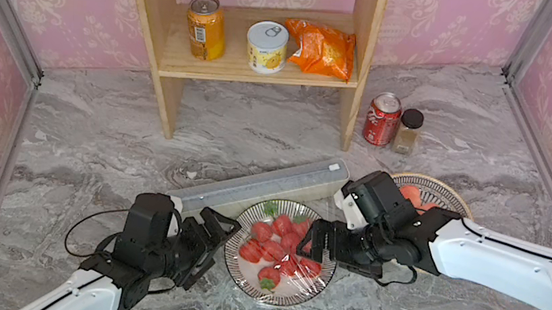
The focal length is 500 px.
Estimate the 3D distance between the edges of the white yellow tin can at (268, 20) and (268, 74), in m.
0.099
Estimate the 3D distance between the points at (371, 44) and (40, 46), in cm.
80.2
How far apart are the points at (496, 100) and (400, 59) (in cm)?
24.0
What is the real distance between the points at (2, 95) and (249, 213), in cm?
64.1
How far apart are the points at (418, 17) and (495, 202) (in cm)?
43.7
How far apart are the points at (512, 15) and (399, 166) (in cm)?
44.9
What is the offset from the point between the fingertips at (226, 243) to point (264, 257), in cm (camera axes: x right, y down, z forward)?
6.8, 3.4, 3.3
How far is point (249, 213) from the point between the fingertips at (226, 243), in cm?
9.7
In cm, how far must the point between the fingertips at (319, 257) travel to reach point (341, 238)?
10.7
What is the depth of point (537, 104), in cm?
118.2
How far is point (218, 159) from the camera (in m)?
1.067
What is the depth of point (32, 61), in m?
1.222
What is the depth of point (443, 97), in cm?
118.7
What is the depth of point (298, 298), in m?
0.844
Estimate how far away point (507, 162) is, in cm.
106.5
